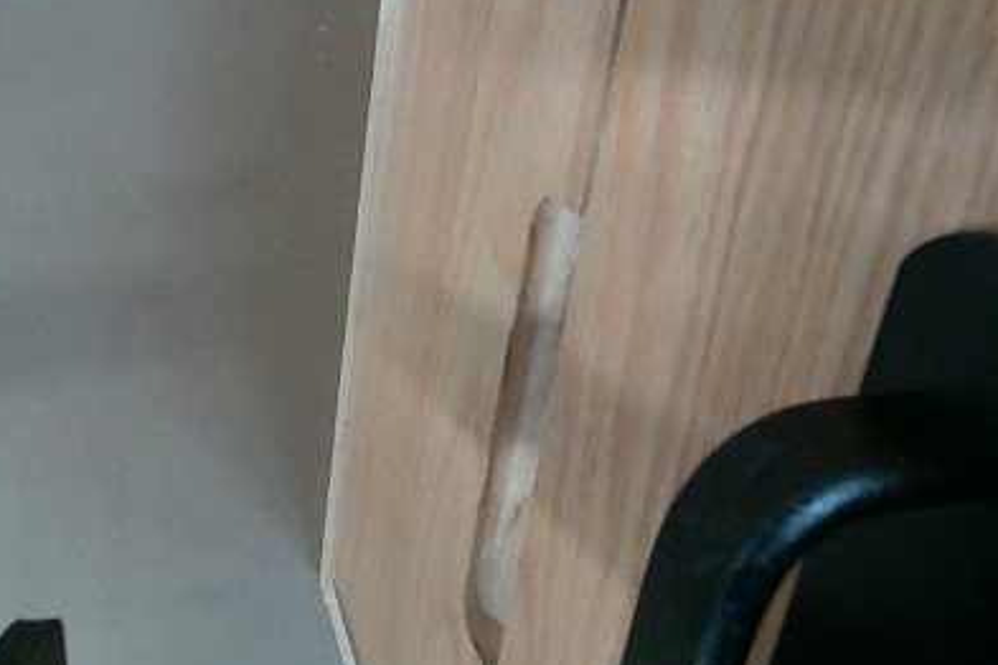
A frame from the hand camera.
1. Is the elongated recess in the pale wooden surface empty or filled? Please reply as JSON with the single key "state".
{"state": "empty"}
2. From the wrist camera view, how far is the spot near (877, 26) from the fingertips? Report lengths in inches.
4.5 in
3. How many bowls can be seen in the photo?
There are zero bowls in the photo.
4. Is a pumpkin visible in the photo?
No, there is no pumpkin visible in the photo.
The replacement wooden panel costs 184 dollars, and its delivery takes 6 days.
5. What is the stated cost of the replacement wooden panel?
The replacement wooden panel costs 184 dollars.
